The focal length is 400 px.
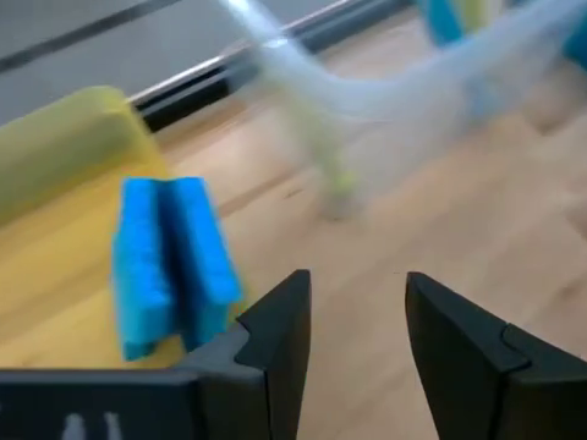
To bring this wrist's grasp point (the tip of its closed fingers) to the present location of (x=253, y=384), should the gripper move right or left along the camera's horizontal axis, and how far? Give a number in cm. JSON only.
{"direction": "left", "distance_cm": 2.5}

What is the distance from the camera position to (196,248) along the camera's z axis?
0.555 ft

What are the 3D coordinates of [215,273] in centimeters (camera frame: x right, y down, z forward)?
(-3.1, 2.2, 16.4)

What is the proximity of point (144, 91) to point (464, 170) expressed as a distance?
0.849ft

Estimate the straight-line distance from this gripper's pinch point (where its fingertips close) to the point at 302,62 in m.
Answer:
0.088

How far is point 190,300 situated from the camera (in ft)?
0.590

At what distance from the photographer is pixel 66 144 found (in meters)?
0.272

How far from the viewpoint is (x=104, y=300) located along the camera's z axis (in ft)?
0.854

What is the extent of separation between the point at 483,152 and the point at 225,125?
20.6 centimetres

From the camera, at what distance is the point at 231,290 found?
162 mm

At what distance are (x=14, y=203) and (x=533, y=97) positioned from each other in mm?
412

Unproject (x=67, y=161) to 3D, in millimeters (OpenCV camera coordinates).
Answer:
(-152, -39, 282)

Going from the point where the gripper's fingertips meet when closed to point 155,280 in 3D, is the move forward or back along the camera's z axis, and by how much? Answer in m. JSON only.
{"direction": "forward", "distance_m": 0.055}

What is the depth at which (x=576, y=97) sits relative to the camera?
32.6cm

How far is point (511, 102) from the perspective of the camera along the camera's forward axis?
32.2 centimetres

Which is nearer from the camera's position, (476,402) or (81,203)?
(476,402)

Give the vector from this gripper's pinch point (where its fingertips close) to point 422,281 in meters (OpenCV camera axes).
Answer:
(0.012, -0.005, -0.012)

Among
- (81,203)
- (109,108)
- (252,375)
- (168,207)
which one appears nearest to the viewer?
(252,375)

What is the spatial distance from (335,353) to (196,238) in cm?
12.4

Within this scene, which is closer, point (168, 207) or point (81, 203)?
point (168, 207)

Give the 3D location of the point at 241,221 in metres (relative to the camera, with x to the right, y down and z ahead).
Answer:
(-0.036, 0.001, 0.283)

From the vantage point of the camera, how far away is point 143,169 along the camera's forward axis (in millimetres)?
299

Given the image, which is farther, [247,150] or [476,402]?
[247,150]

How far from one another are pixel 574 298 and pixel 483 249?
68 mm

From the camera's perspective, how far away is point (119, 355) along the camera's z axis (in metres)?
0.247

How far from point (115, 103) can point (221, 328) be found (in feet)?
0.535

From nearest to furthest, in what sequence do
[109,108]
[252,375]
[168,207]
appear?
[252,375], [168,207], [109,108]
